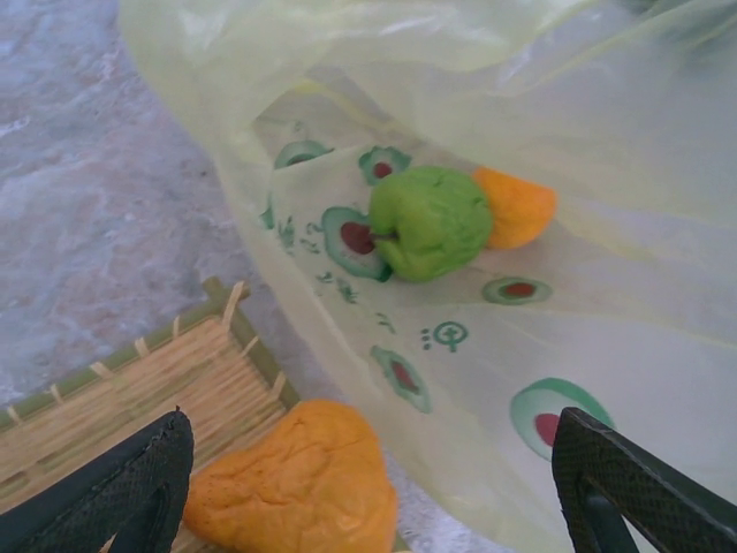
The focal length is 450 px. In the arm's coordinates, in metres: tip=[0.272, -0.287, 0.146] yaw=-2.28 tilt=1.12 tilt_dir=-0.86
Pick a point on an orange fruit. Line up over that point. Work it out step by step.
Orange fruit: at (294, 477)
Going straight down, the gripper lands at: (315, 492)
Offset right in the image ≈ -0.007 m
Offset up in the image ≈ 0.005 m
Image right, in the arm's axes = (cos(yaw), sin(yaw)) = (cos(-2.28), sin(-2.28)) = (-0.651, -0.759)
Image up, in the arm's axes = (-sin(yaw), cos(yaw)) = (0.759, -0.651)
Move = offset right × image right + offset up × image up = -0.007 × (-0.651, -0.759) + 0.005 × (0.759, -0.651) = (0.008, 0.002) m
Target = tip + move = (0.272, -0.287) + (0.008, 0.002) = (0.280, -0.285) m
Length of the move = √(0.008² + 0.002²) = 0.008 m
Lined up already (within 0.02 m)? 0.008 < 0.02, so yes
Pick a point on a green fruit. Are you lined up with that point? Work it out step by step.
Green fruit: at (428, 222)
Going straight down, the gripper lands at: (315, 492)
Offset right in the image ≈ 0.058 m
Offset up in the image ≈ 0.144 m
Image right, in the arm's axes = (cos(yaw), sin(yaw)) = (cos(-2.28), sin(-2.28)) = (-0.651, -0.759)
Image up, in the arm's axes = (-sin(yaw), cos(yaw)) = (0.759, -0.651)
Move = offset right × image right + offset up × image up = 0.058 × (-0.651, -0.759) + 0.144 × (0.759, -0.651) = (0.072, -0.138) m
Target = tip + move = (0.272, -0.287) + (0.072, -0.138) = (0.344, -0.425) m
Length of the move = √(0.072² + (-0.138)²) = 0.156 m
Lined up (within 0.02 m)? 0.156 ≥ 0.02, so no
